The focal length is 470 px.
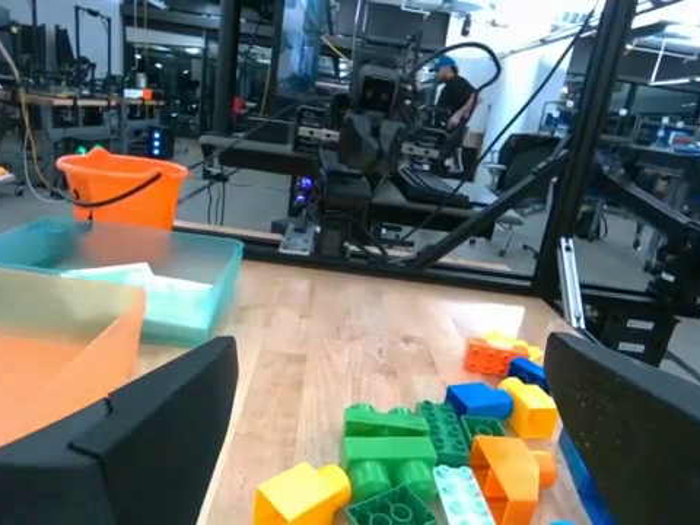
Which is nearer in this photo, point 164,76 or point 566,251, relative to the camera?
point 566,251

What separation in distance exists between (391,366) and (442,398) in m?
0.07

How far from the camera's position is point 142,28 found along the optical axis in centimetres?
432.3

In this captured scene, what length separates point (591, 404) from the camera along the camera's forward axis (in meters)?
0.09

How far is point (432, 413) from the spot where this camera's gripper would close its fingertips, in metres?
0.30

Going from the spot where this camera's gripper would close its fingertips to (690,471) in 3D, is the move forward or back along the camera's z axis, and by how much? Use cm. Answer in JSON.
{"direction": "back", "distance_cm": 4.2}

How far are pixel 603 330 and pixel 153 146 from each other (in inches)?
183.38

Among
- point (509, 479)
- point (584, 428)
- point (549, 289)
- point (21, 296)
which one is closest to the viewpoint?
point (584, 428)

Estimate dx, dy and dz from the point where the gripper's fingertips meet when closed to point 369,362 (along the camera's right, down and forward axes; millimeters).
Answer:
(11, 84, 384)

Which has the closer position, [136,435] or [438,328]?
[136,435]

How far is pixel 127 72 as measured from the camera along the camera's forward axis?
14.186ft

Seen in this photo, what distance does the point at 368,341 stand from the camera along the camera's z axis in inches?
21.17

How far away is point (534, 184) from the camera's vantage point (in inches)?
28.67

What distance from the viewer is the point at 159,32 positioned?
4380 mm

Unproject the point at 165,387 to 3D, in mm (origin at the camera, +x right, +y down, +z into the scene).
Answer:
(-31, 21, 78)

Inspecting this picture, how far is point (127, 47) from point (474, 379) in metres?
4.89

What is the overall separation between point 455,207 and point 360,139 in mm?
613

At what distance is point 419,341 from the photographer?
556 millimetres

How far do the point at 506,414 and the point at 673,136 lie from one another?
5.37 meters

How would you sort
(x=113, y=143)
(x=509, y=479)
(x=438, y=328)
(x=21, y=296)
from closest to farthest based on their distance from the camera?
1. (x=509, y=479)
2. (x=21, y=296)
3. (x=438, y=328)
4. (x=113, y=143)

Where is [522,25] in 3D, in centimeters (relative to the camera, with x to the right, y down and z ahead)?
(162.7, -223.2, 445.8)

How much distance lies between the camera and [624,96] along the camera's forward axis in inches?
186.87

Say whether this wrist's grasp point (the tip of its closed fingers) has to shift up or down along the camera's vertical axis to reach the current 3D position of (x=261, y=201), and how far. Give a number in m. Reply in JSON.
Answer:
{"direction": "up", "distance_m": 0.496}

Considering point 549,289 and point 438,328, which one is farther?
point 549,289

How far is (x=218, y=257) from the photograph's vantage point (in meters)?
0.61

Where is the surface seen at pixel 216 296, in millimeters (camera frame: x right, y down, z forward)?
(-133, 34, 470)

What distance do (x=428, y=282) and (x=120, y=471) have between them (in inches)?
28.25
